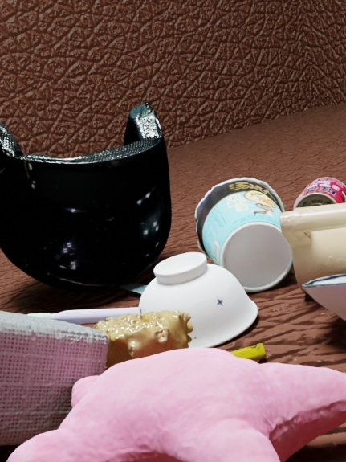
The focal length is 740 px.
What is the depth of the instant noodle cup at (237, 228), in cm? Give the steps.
Edge pixels: (249, 177), (249, 292)
Real size ≈ 12.7 cm
Size in the image = 292 − 177 = 115 px
Distance = focal length × real size / size in the image = 740 × 12.7 / 115 = 81.7 cm
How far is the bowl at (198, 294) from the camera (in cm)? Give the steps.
Edge pixels: (155, 264), (247, 329)
Real size ≈ 10.5 cm
Size in the image = √((247 − 155)² + (329 − 264)²) = 113 px
Distance = focal length × real size / size in the image = 740 × 10.5 / 113 = 68.8 cm
